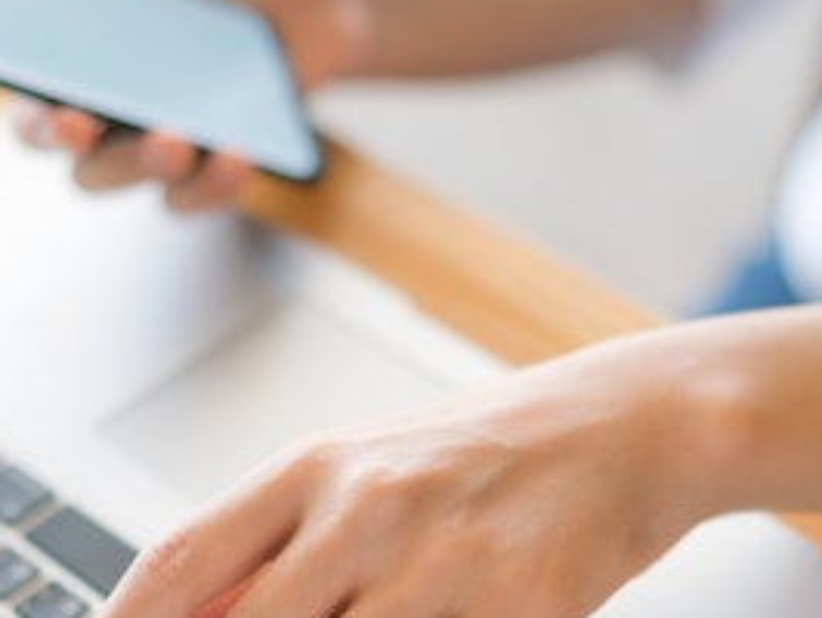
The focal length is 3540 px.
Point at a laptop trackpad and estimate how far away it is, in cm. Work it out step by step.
Position in the image: (264, 397)
Edge pixels: (112, 443), (397, 353)
Size in the image = sqrt((397 - 112)^2 + (443 - 353)^2) = 299 px
Real size: about 8.4 cm
Distance from the camera = focal length * real size / size in the image = 3540 * 8.4 / 299 = 99.5 cm
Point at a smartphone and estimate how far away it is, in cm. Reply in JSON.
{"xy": [75, 29], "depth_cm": 102.1}
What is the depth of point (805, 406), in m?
0.913
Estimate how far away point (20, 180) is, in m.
1.070
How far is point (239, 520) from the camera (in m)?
0.866
